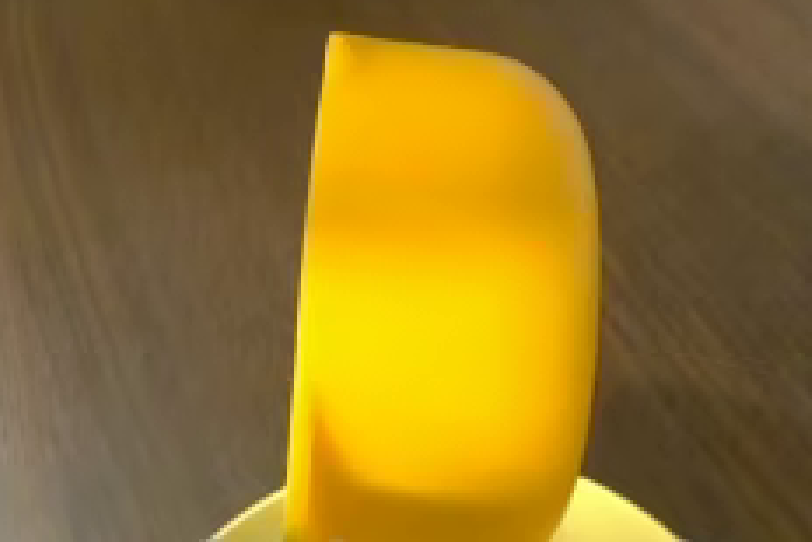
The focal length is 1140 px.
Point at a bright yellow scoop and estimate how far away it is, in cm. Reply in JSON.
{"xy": [449, 274], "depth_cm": 10.9}
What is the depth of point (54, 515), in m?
0.347
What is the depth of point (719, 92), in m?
0.422
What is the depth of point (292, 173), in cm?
44.2
